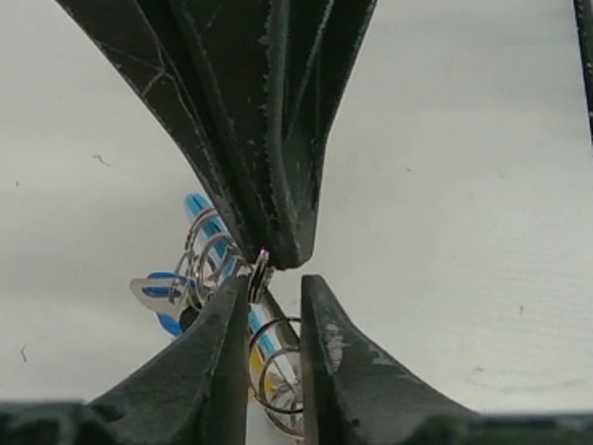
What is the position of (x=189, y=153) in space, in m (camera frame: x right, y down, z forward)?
(-0.019, -0.012, 0.113)

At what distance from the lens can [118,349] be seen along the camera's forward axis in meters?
0.34

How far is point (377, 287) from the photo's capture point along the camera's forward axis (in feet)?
1.12

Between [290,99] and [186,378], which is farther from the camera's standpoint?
[290,99]

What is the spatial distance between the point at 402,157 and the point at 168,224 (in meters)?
0.15

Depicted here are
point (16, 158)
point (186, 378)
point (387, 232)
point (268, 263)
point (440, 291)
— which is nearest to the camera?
point (186, 378)

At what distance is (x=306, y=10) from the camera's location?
0.376ft

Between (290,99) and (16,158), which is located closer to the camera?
(290,99)

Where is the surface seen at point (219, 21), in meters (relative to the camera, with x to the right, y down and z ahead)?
(-0.011, -0.028, 0.088)

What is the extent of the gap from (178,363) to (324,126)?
0.07 m

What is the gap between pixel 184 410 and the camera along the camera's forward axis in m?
0.07

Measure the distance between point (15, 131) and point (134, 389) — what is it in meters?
0.41

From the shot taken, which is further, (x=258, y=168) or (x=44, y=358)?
(x=44, y=358)

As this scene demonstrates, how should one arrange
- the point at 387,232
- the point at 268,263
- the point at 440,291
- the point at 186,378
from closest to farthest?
the point at 186,378 → the point at 268,263 → the point at 440,291 → the point at 387,232

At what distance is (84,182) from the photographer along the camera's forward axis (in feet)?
1.33

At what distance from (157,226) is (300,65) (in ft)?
0.91

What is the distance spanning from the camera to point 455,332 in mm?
321

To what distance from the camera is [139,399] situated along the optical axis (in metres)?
0.08

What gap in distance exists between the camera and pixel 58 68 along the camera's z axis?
474 mm

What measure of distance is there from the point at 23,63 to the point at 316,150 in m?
0.42

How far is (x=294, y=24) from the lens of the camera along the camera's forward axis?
0.12 meters

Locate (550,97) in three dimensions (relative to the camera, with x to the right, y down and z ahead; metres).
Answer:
(0.160, -0.079, 0.397)

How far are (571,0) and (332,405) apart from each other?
1.474 ft
